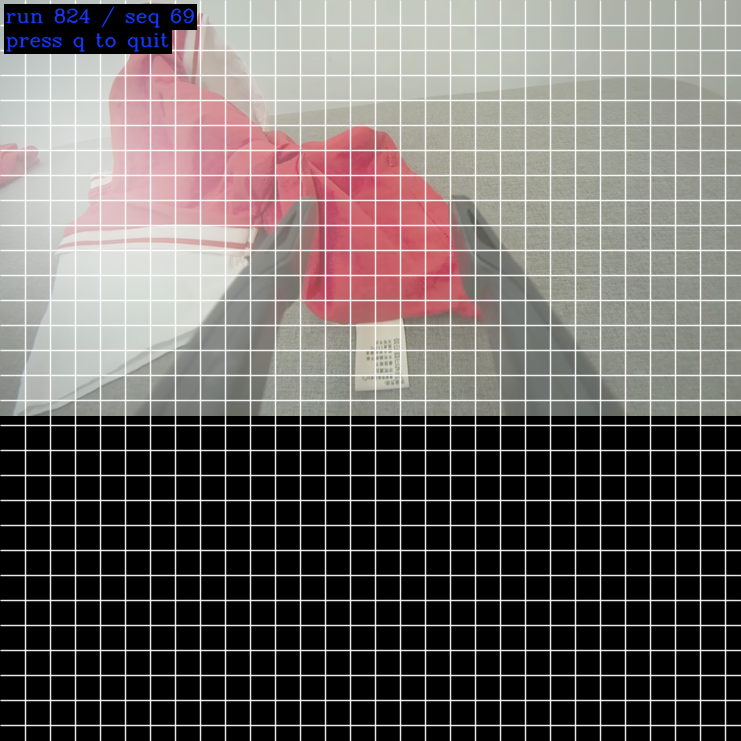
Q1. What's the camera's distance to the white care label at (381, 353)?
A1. 16.9 centimeters

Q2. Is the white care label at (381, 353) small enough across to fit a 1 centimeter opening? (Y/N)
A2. N

